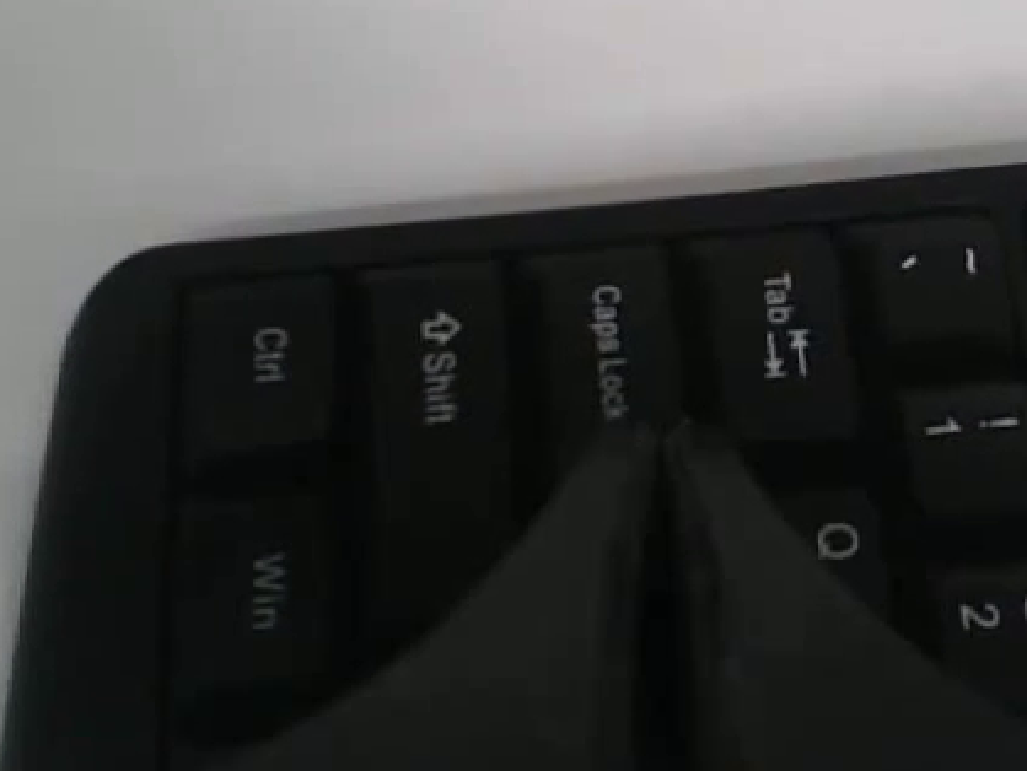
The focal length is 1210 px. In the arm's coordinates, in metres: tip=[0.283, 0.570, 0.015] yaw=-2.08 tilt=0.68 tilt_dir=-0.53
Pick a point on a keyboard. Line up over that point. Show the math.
Keyboard: pixel (1003, 384)
Where the gripper would land: (651, 583)
Offset right in the image ≈ 0.037 m
Offset up in the image ≈ 0.020 m
Image right, in the arm's axes = (cos(yaw), sin(yaw)) = (cos(-2.08), sin(-2.08)) = (-0.487, -0.873)
Image up, in the arm's axes = (-sin(yaw), cos(yaw)) = (0.873, -0.487)
Move = offset right × image right + offset up × image up = 0.037 × (-0.487, -0.873) + 0.020 × (0.873, -0.487) = (-0.001, -0.042) m
New position = tip + move = (0.283, 0.570) + (-0.001, -0.042) = (0.282, 0.528) m
Length of the move = √((-0.001)² + (-0.042)²) = 0.042 m
Lined up before the move (within 0.02 m)? 0.042 ≥ 0.02, so no
